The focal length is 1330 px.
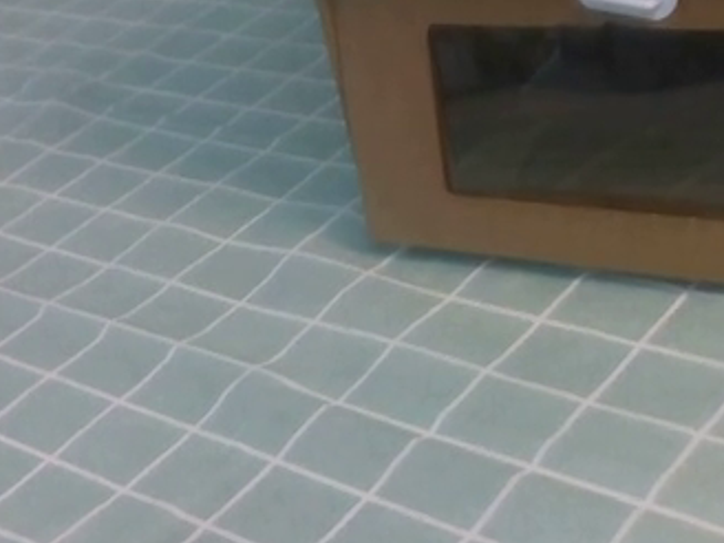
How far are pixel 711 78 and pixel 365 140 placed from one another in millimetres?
166

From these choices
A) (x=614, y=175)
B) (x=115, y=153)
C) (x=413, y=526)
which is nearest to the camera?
(x=413, y=526)

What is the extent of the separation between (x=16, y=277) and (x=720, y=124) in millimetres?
373

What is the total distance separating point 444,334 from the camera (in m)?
0.569

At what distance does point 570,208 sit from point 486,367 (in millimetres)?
81

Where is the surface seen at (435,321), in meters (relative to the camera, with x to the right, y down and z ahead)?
(0.032, 0.022, 0.579)

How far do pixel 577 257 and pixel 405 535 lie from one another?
17.0cm

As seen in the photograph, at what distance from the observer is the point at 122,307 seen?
651 millimetres

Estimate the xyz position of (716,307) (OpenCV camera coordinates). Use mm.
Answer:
(144, 15, 540)

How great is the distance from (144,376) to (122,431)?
39 mm

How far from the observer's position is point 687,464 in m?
0.466

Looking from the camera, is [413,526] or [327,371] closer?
[413,526]

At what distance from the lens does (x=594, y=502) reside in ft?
1.510

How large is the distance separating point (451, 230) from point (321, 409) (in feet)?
0.378

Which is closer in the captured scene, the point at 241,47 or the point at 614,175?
the point at 614,175

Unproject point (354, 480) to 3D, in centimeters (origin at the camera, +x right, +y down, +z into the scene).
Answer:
(-0.3, 7.9, 50.1)

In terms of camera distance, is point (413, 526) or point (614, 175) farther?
point (614, 175)

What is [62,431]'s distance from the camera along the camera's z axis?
0.573 meters

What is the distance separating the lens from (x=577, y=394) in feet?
1.687

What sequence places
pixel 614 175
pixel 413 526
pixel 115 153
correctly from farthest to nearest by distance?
pixel 115 153
pixel 614 175
pixel 413 526

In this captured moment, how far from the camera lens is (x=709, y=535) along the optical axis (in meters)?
0.435

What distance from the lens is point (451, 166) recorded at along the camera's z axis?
1.943 feet

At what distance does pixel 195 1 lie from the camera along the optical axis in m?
1.003
